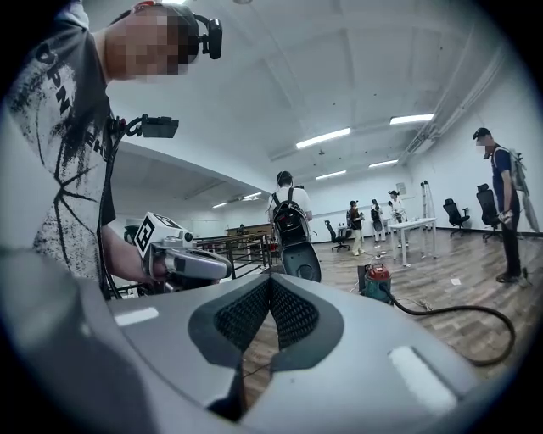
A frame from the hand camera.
Prompt: Depth estimate for the vacuum cleaner at pixel (376, 282), please. I need it in centimeters.
Response: Around 108 centimeters

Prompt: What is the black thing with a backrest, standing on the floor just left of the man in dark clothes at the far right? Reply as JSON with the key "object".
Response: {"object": "office chair"}

Prompt: Estimate the distance between the camera and the point at (260, 204). I need it in centimeters.
Response: Around 599 centimeters

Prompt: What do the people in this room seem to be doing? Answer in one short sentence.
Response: They seem to be recording or testing with head-mounted cameras, backpacks and hand-held grippers.

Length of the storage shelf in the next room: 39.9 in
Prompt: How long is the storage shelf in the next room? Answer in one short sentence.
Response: The storage shelf in the next room is 39.9 in long.

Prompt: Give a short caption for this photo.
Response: Fisheye gripper view of people wearing backpacks in a large room

Prompt: Of the point at (182, 110) and the point at (310, 131), which lies nearer to the camera?
Response: The point at (182, 110)

